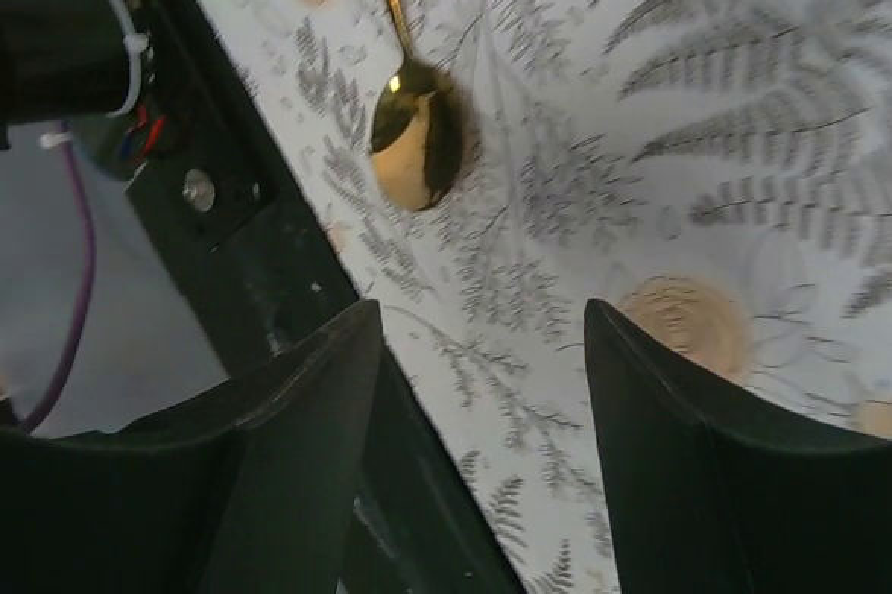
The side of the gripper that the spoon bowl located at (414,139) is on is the left.
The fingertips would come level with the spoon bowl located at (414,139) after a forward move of 63mm.
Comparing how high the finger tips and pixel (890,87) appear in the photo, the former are lower.
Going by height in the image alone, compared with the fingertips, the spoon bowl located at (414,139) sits higher.
